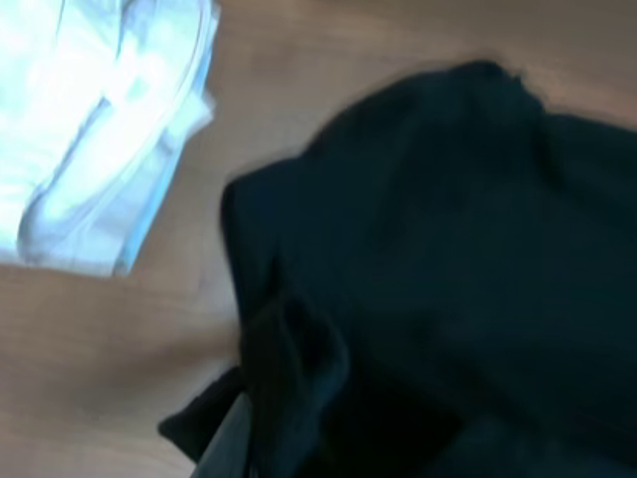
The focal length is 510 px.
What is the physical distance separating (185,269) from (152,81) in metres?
0.140

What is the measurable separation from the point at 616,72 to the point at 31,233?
1.646ft

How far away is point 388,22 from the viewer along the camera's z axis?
1.440ft

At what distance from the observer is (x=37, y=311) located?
35.8 cm

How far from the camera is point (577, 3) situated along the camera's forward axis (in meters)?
0.473

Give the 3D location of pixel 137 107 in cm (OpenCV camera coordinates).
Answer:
(-12.2, -8.8, 32.9)

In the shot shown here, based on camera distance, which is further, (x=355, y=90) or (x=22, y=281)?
(x=355, y=90)

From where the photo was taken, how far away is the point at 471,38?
17.80 inches

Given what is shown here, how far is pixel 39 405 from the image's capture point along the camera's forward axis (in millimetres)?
351

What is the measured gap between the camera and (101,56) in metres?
0.309

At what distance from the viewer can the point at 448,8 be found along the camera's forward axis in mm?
450

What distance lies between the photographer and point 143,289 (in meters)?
0.375

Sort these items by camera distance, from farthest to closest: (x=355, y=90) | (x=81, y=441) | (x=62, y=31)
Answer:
(x=355, y=90) > (x=81, y=441) > (x=62, y=31)

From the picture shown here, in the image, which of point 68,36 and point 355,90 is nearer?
point 68,36

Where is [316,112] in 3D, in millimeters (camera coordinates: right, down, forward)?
(-2, -104, 419)

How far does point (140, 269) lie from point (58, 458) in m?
0.150

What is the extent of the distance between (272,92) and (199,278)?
0.534ft

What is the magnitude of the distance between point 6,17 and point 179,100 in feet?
0.381

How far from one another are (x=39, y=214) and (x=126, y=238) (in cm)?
5.5

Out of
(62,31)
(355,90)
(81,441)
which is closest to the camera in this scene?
(62,31)

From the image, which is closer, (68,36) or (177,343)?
(68,36)

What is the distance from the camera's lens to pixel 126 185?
13.28 inches

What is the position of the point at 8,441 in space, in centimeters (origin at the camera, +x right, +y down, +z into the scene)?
(-22.5, 14.7, 34.5)
